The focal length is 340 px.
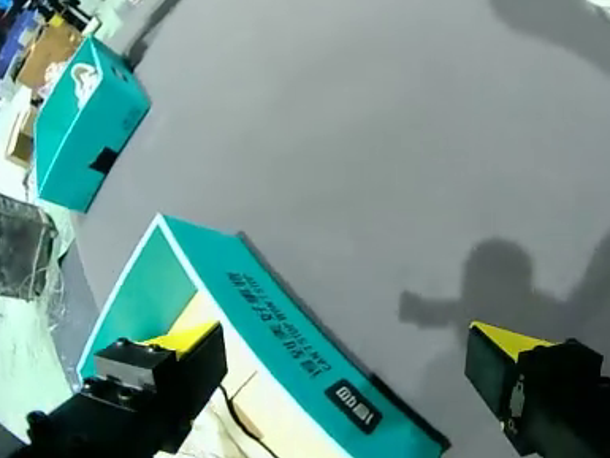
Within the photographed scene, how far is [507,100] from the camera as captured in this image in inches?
12.78

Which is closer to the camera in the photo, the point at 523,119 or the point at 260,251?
the point at 523,119

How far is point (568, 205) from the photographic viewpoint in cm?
27.7

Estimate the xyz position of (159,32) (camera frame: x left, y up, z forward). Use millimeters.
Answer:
(411, 501, 719)

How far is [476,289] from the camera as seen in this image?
1.022 feet

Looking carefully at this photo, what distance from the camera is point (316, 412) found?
0.233m

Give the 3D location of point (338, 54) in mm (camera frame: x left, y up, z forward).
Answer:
(-42, 255, 444)

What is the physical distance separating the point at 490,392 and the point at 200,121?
568mm

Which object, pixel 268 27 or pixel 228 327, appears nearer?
pixel 228 327

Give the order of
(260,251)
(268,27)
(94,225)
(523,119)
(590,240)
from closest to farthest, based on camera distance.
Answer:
(590,240), (523,119), (260,251), (268,27), (94,225)

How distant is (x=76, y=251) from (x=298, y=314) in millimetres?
640

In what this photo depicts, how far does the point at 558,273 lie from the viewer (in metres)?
0.273

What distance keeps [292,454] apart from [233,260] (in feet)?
0.848

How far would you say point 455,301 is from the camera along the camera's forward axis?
1.047 feet

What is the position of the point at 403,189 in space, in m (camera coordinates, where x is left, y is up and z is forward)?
(-0.110, 0.045, 0.366)

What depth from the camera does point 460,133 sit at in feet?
1.136

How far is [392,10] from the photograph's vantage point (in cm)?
42.1

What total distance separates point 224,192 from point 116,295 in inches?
8.48

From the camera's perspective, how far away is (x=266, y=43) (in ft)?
1.691

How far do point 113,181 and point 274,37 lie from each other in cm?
44.6

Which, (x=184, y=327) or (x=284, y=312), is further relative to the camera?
(x=184, y=327)

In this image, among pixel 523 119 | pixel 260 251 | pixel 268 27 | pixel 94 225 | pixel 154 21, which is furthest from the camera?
pixel 154 21

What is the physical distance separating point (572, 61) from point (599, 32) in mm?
88
